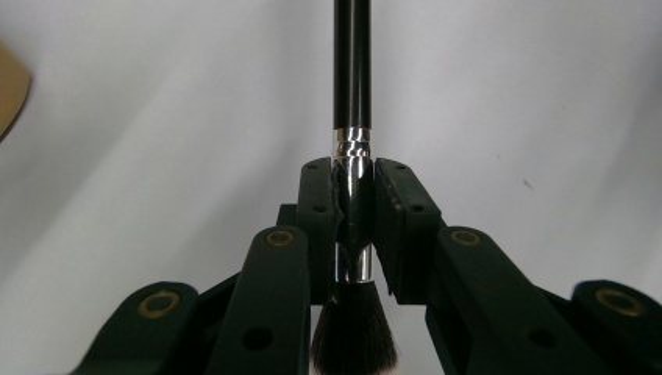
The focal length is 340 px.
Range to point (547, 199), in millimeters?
about 155 mm
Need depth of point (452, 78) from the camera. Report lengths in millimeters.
about 152 mm
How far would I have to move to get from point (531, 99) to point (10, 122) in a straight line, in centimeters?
about 21.2 cm
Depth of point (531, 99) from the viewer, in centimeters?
about 15.8 cm
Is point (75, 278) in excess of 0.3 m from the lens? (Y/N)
N
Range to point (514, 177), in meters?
about 0.154 m
